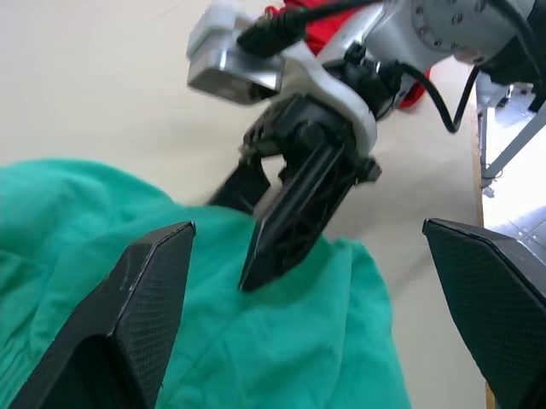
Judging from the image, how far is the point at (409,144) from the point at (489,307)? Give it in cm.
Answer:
About 28.3 cm apart.
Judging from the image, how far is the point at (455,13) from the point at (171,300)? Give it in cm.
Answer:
About 20.2 cm apart.
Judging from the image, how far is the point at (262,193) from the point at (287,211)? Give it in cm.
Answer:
About 7.1 cm apart.
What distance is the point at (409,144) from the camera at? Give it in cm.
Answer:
It's roughly 32.8 cm from the lens.
